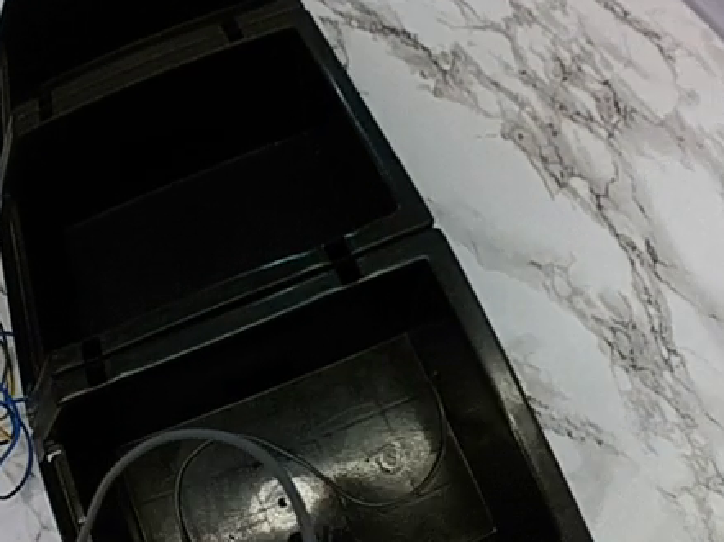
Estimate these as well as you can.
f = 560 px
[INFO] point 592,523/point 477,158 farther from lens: Point 477,158
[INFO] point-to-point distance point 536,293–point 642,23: 23 cm
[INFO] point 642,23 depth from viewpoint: 34 cm
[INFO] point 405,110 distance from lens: 31 cm
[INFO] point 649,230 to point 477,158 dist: 10 cm
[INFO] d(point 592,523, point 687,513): 5 cm
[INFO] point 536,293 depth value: 27 cm
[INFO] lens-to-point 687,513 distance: 22 cm
